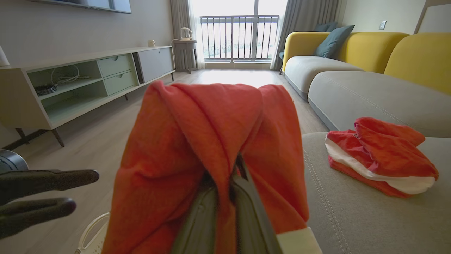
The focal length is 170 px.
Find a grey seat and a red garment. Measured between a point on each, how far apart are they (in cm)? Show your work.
Grey seat: pixel (367, 222), depth: about 26.6 cm
Red garment: pixel (382, 142), depth: about 29.2 cm
Difference across the image: about 13.2 cm
Depth difference = 29.2 - 26.6 = 2.6 cm
Total distance = sqrt(difference across the image^2 + depth difference^2) = sqrt(13.2^2 + 2.6^2) = 13.5 cm
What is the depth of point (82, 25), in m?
1.586
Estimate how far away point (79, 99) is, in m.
1.414
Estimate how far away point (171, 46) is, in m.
2.455
